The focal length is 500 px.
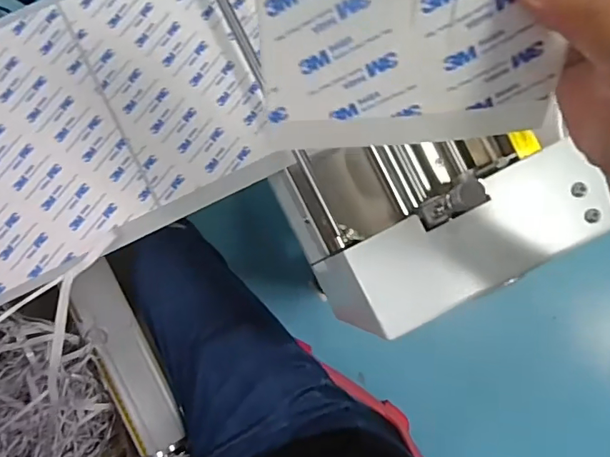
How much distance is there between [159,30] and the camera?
42.6 centimetres

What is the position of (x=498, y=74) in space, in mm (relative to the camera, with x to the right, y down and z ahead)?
(80, -63, 231)

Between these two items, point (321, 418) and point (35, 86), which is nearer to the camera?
point (35, 86)

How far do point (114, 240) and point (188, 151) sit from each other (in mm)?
94

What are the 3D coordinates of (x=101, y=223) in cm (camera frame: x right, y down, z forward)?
(-16.4, -0.3, 39.0)

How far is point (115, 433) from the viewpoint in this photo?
28.40 inches

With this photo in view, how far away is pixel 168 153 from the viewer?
0.409 m

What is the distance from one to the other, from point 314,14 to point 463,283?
0.220 m

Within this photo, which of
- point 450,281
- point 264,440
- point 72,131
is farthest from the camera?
point 264,440

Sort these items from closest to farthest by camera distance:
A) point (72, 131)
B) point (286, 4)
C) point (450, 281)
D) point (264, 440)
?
point (286, 4), point (450, 281), point (72, 131), point (264, 440)

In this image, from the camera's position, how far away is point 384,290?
358mm

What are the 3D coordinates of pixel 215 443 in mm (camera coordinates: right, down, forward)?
(-103, 247, 541)

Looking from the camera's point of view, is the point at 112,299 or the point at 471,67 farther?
the point at 112,299

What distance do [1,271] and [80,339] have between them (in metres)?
0.281

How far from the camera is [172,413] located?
618 mm

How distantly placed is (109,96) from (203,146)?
8.7cm

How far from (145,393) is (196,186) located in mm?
339

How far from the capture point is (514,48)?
225 millimetres

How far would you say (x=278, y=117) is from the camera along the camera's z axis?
9.42 inches

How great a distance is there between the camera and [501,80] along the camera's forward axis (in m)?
0.233

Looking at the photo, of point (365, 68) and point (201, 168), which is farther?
point (201, 168)

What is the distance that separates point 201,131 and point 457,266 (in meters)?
0.224

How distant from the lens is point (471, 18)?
213 millimetres
